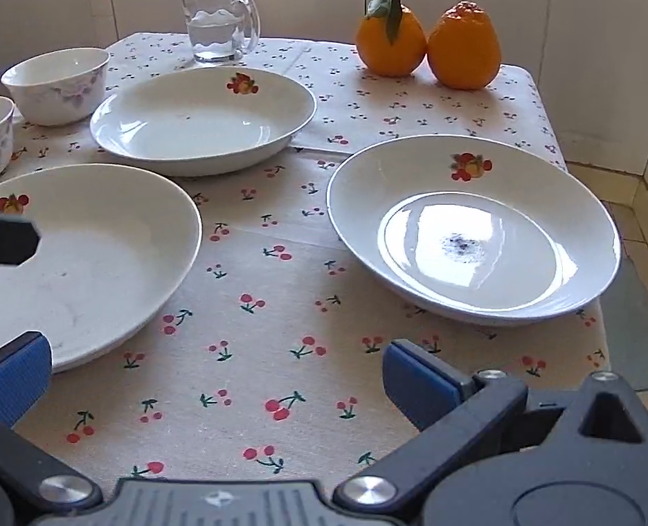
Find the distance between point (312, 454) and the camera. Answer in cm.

It's 20.4 centimeters away.

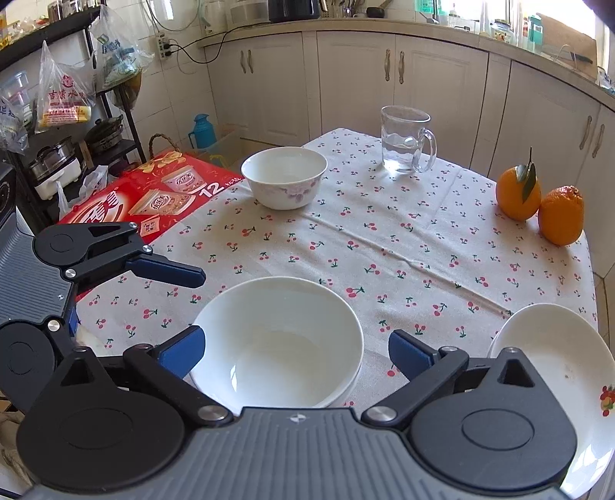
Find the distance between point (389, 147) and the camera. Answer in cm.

It's 40.6 centimeters away.

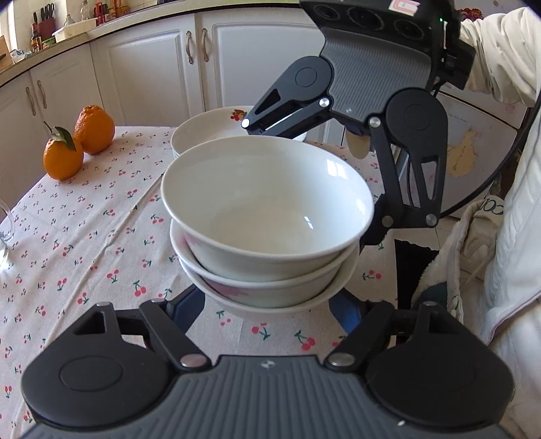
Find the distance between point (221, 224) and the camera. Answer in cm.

It's 14.9 centimeters away.

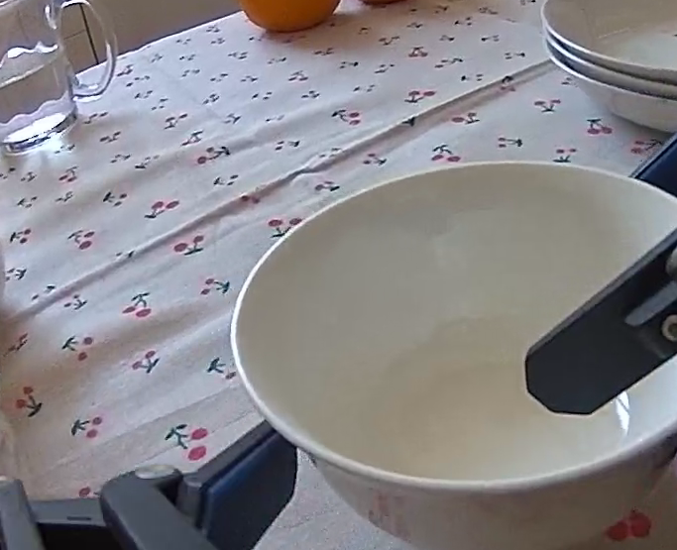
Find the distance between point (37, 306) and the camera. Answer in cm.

It's 29.9 centimeters away.

